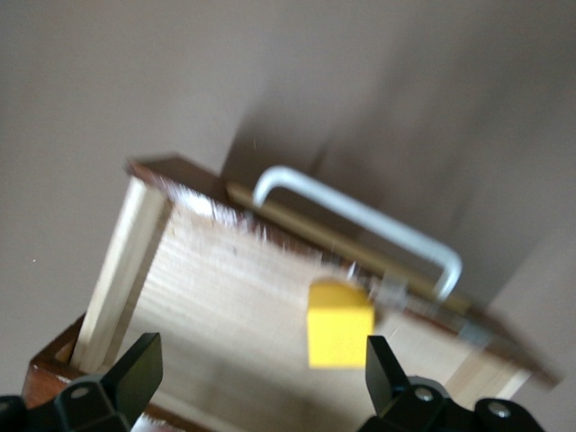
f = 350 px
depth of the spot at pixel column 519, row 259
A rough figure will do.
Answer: 393 mm
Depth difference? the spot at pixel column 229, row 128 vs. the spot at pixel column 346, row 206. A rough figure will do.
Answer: 130 mm
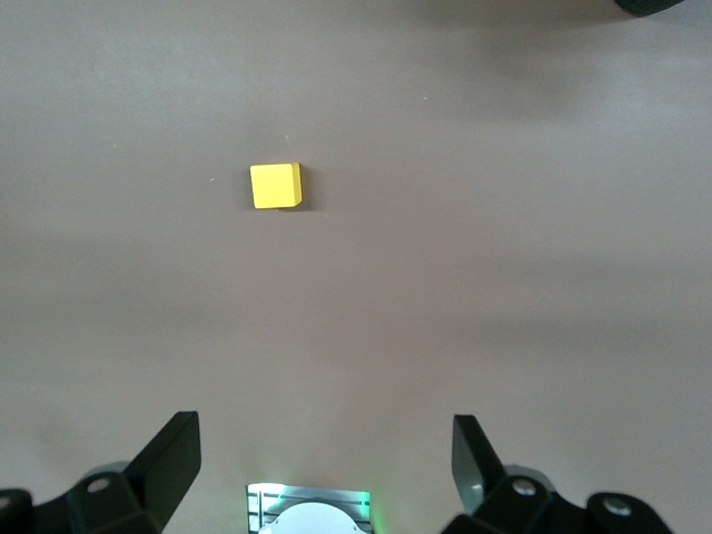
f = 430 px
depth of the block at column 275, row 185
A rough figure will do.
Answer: 504 mm
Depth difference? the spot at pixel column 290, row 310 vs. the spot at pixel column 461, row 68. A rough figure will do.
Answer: 98 mm
